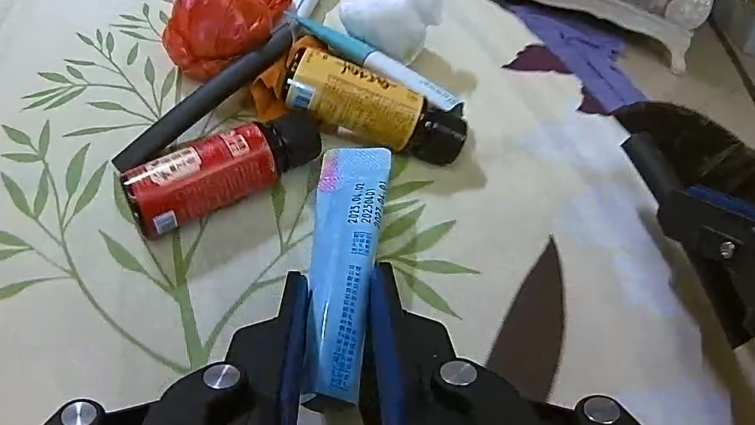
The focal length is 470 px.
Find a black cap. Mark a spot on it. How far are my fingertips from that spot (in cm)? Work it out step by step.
Where the fingertips would meet: pixel (337, 292), depth: about 13.1 cm
Black cap: pixel (299, 140), depth: about 16.1 cm
Forward = object depth - fingertip depth = 16.1 - 13.1 = 3.0 cm
Right of the fingertips: about -1.3 cm
Down from the fingertips: about -4.5 cm
Straight-line distance = sqrt(forward^2 + right^2 + down^2) = sqrt(3.0^2 + (-1.3)^2 + (-4.5)^2) = 5.6 cm
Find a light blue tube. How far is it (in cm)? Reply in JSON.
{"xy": [351, 198], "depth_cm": 14.1}
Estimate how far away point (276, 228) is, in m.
0.158
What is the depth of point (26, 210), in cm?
15.2
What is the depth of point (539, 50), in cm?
24.7
